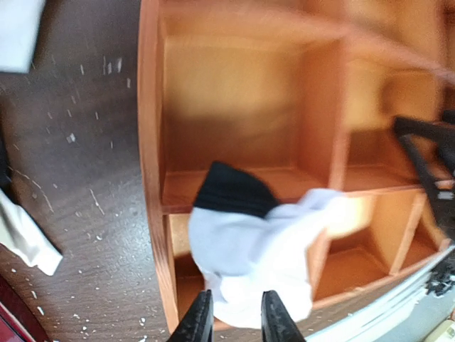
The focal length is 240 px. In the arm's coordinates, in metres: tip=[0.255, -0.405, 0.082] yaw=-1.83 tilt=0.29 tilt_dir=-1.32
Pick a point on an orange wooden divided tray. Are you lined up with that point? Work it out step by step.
Orange wooden divided tray: pixel (151, 142)
Where the gripper would land: (233, 293)
Gap right in the image ~ -0.028 m
Gap up in the image ~ 0.065 m
Image right, in the arm's axes = (cos(yaw), sin(yaw)) = (cos(-1.83), sin(-1.83)) = (-0.256, -0.967)
Image up, in the arm's axes = (-sin(yaw), cos(yaw)) = (0.967, -0.256)
Move = gap right * image right + gap up * image up = -0.028 * (-0.256, -0.967) + 0.065 * (0.967, -0.256) = (0.070, 0.010) m
Goal = tip + move = (0.255, -0.405) + (0.070, 0.010) = (0.325, -0.395) m
Distance to move = sqrt(0.070**2 + 0.010**2) = 0.071 m
Lined up (within 0.02 m)? 0.071 >= 0.02, so no
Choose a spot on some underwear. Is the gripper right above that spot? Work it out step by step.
Underwear: pixel (256, 263)
Where the gripper would land: (233, 293)
Gap right in the image ~ 0.009 m
Gap up in the image ~ 0.018 m
Image right, in the arm's axes = (cos(yaw), sin(yaw)) = (cos(-1.83), sin(-1.83)) = (-0.256, -0.967)
Image up, in the arm's axes = (-sin(yaw), cos(yaw)) = (0.967, -0.256)
Move = gap right * image right + gap up * image up = 0.009 * (-0.256, -0.967) + 0.018 * (0.967, -0.256) = (0.015, -0.013) m
Goal = tip + move = (0.255, -0.405) + (0.015, -0.013) = (0.270, -0.418) m
Distance to move = sqrt(0.015**2 + (-0.013)**2) = 0.01985 m
Lined up (within 0.02 m)? 0.01985 < 0.02, so yes
